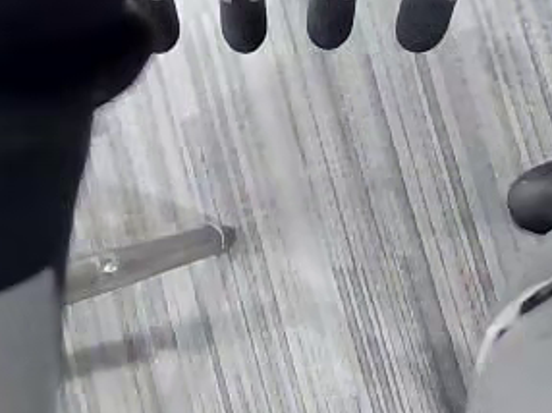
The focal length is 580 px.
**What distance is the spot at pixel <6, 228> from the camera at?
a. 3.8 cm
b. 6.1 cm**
b

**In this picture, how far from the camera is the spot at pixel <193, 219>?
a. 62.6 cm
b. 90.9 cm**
a

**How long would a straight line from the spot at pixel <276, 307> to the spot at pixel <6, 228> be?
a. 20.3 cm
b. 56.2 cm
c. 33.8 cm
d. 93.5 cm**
b

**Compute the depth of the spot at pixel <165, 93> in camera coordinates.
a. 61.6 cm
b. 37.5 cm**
a

